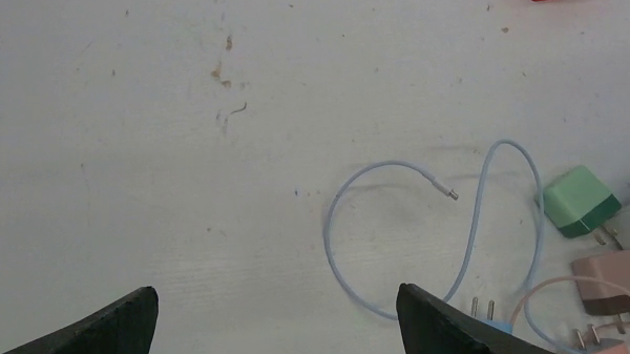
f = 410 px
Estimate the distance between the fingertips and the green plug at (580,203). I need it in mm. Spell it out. Two hundred eighty-one millimetres.
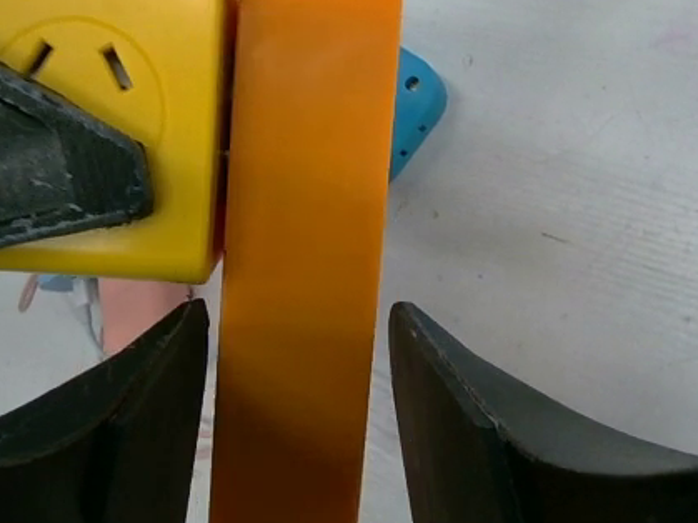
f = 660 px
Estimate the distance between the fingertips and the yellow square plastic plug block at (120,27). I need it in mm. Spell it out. Seventy-three millimetres.
